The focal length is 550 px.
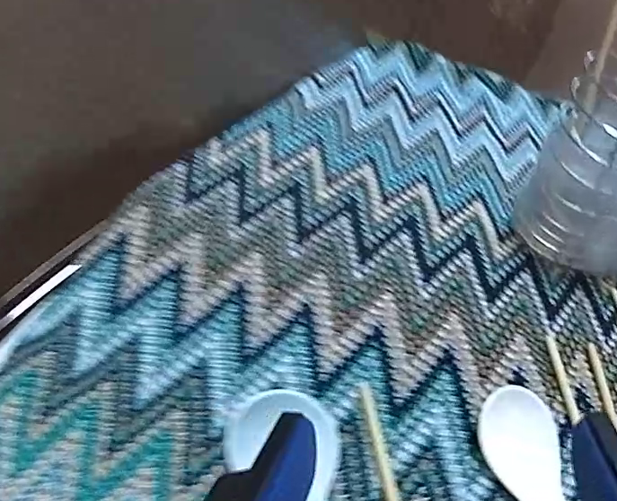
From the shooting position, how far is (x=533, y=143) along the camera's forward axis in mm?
447

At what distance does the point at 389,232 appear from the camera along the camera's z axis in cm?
35.1

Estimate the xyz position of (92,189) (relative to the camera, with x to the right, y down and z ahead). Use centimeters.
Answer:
(-14.5, -4.0, 34.4)

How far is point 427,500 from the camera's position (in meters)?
0.232

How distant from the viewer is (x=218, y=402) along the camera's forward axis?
259 mm

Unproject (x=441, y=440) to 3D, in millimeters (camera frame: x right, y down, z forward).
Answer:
(63, 94, 254)

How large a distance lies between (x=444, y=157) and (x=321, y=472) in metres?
0.270

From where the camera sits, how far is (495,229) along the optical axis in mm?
364

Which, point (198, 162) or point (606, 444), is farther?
point (198, 162)

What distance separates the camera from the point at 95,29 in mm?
277

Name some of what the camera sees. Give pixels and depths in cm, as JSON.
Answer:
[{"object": "white spoon", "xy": [534, 464], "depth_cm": 23.9}]

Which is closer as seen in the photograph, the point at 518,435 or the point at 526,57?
the point at 518,435

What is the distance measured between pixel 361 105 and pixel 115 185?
21.4 centimetres

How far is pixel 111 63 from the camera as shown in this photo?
11.82 inches

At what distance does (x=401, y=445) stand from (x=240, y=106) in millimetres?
289

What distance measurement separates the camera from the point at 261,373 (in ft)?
0.895

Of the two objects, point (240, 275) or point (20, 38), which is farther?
point (240, 275)

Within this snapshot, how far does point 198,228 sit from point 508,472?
22.4cm
